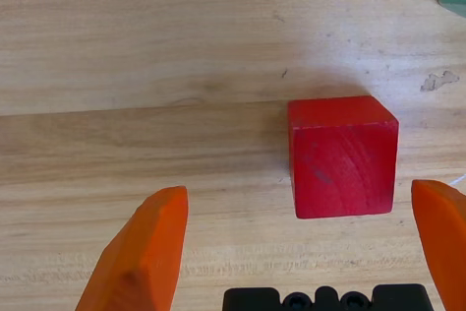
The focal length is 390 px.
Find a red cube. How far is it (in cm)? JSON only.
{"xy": [342, 155], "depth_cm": 14.6}
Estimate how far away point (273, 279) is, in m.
0.225
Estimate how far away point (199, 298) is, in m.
0.230
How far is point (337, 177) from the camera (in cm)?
15.0
